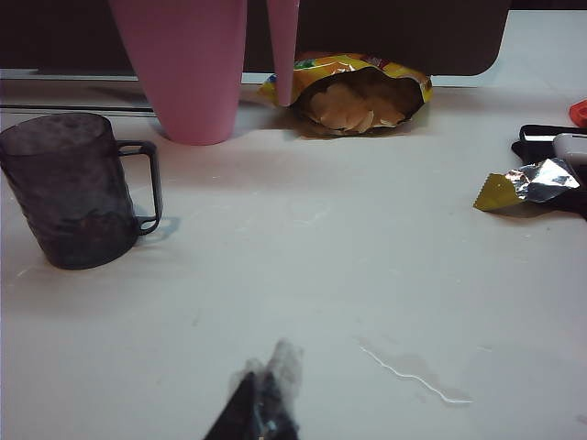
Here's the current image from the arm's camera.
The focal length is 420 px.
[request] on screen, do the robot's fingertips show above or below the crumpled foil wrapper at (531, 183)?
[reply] below
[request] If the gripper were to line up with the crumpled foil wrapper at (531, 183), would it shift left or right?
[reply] right
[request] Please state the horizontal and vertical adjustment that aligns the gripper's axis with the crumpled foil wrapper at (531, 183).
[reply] right: 8 in, then down: 3 in
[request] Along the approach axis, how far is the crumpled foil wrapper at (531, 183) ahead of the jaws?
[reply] approx. 11 in
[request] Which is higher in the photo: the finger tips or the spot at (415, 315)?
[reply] the spot at (415, 315)
